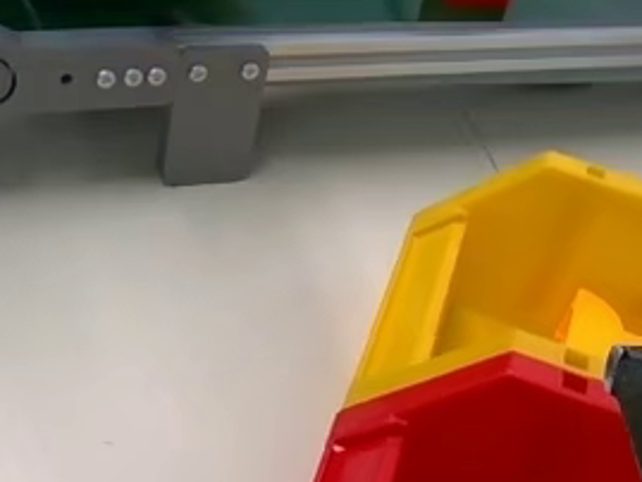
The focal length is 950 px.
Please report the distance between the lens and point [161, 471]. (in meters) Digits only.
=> 0.302
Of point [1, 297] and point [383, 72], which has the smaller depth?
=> point [1, 297]
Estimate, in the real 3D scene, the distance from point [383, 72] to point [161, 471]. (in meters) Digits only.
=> 0.227
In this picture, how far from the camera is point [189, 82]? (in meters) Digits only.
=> 0.399
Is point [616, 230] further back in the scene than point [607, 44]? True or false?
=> False.
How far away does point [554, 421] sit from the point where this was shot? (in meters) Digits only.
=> 0.260
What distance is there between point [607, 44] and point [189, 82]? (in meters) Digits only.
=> 0.229
